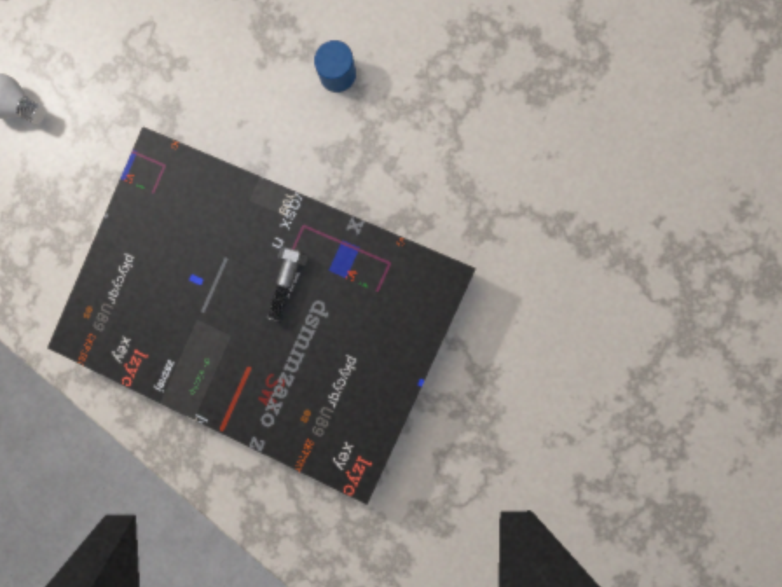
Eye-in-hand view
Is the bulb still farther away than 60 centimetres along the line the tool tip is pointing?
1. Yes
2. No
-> 2.
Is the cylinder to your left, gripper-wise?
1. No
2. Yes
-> 1.
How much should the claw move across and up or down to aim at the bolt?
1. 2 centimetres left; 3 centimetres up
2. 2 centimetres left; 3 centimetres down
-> 1.
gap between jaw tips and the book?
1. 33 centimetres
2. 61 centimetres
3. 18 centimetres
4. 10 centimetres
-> 1.
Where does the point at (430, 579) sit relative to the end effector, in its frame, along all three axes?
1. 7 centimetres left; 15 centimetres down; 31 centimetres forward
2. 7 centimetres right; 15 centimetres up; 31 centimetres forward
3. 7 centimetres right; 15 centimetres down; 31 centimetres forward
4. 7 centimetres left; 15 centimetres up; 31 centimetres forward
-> 3.
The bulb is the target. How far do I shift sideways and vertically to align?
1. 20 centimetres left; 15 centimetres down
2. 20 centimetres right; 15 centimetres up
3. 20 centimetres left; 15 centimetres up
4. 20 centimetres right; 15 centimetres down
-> 3.
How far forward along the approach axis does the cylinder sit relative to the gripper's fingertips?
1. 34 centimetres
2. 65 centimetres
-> 1.
